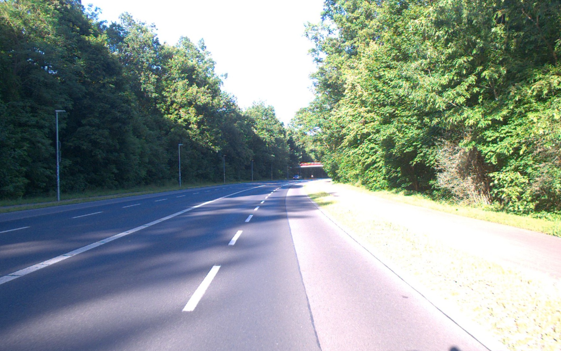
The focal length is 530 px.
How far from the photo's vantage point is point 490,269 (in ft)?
28.8

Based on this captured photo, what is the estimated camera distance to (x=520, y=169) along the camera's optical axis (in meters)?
19.3

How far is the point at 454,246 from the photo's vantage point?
11.5 metres

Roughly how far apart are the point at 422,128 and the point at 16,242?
23.5 m

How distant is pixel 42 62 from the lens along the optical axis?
3275 centimetres

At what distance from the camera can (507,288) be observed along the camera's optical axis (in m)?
7.37

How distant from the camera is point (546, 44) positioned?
60.3ft

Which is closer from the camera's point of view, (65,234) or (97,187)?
(65,234)

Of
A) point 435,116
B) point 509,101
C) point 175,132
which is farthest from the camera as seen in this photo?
point 175,132

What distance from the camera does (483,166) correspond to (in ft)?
74.1

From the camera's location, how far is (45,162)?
1512 inches

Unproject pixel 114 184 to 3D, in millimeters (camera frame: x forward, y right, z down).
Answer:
(48299, -15063, 784)

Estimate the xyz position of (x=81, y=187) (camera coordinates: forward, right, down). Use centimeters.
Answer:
(4185, -1564, 90)

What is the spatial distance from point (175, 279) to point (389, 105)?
1026 inches

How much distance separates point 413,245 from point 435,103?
11467 millimetres

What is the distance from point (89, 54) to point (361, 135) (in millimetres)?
22444

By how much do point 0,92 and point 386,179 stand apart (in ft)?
97.4

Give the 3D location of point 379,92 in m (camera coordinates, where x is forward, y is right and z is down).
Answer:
(30.17, 5.64, -4.49)

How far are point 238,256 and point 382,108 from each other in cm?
2485

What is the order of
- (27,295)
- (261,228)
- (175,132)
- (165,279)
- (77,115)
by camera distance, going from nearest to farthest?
(27,295) < (165,279) < (261,228) < (77,115) < (175,132)

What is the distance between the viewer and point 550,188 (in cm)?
1673

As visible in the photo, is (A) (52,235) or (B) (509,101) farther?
(B) (509,101)

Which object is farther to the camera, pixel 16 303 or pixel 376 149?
pixel 376 149
